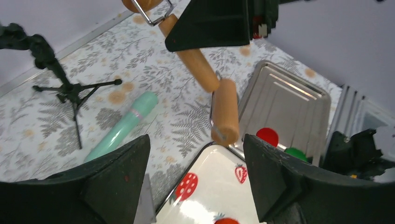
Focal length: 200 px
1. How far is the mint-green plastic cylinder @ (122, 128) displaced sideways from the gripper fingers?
left 16.3 cm
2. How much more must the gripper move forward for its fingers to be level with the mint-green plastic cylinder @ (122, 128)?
17.2 cm
